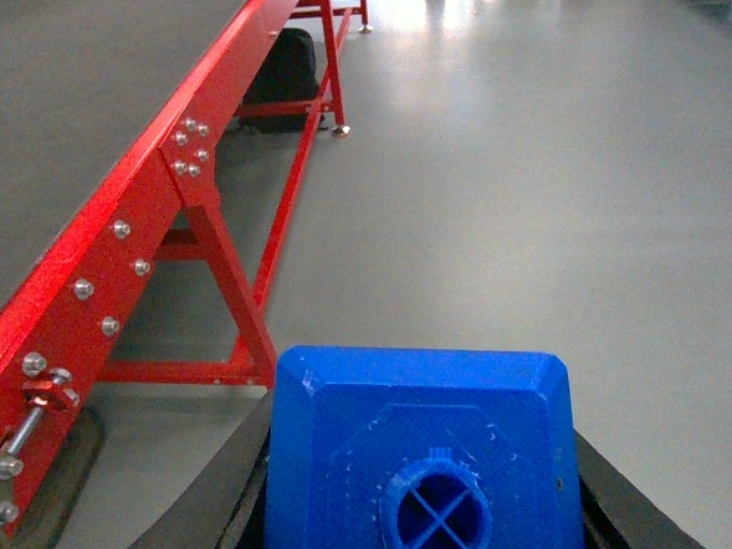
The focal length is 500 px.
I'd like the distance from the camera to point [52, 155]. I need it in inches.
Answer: 24.4 inches.
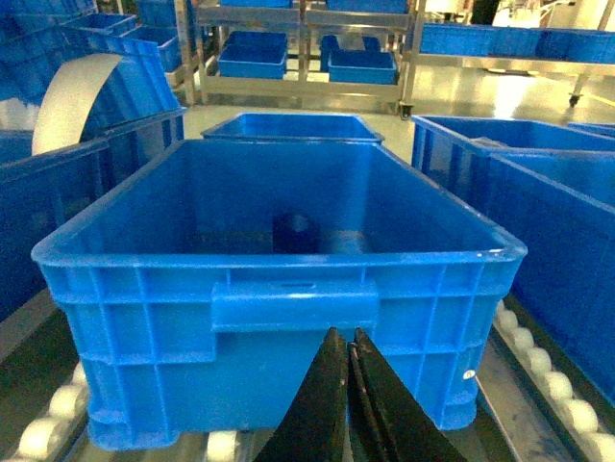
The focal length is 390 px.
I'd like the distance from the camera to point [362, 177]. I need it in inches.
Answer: 25.5 inches.
